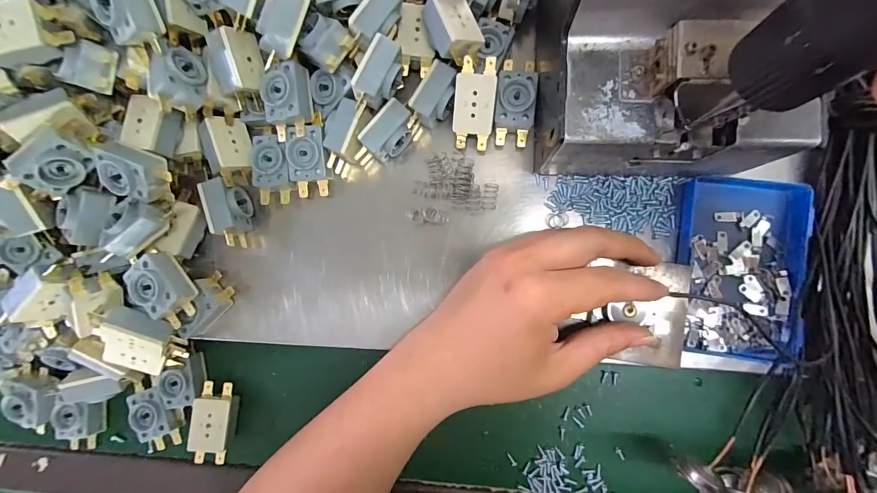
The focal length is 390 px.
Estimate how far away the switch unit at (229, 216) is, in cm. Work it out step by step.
Opposite edges: (217, 176), (235, 245)
Actual size: about 5.1 cm
Size in pixels = sqrt((235 - 217)^2 + (245 - 176)^2) = 71 px
Distance from the camera = focal length * actual size / size in pixels = 390 * 5.1 / 71 = 28.0 cm
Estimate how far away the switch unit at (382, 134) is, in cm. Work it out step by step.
Opposite edges: (409, 110), (371, 153)
Actual size: about 4.0 cm
Size in pixels = sqrt((409 - 371)^2 + (153 - 110)^2) = 57 px
Distance from the camera = focal length * actual size / size in pixels = 390 * 4.0 / 57 = 27.4 cm
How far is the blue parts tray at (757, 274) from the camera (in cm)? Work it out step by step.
Opposite edges: (745, 179), (745, 370)
Actual size: about 12.3 cm
Size in pixels = 370 - 179 = 191 px
Distance from the camera = focal length * actual size / size in pixels = 390 * 12.3 / 191 = 25.1 cm
